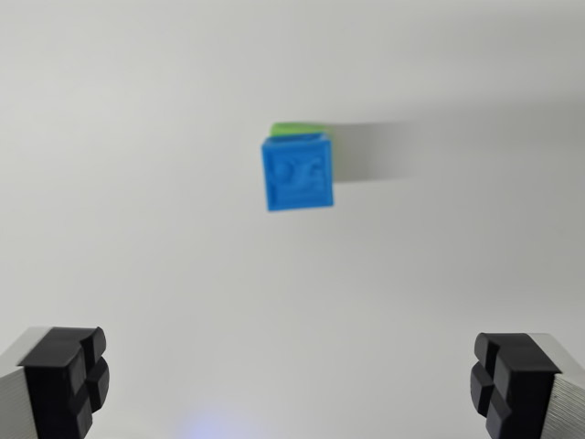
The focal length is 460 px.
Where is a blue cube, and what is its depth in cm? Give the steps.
Pixel: (297, 160)
Endpoints: (265, 174), (331, 168)
Apparent size = √((331 − 265)² + (174 − 168)²) = 66 px
Real size ≈ 5.2 cm
Distance = focal length × real size / apparent size = 460 × 5.2 / 66 = 36.2 cm
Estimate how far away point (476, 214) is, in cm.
47.4
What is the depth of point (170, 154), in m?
0.459
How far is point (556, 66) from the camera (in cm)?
43.4
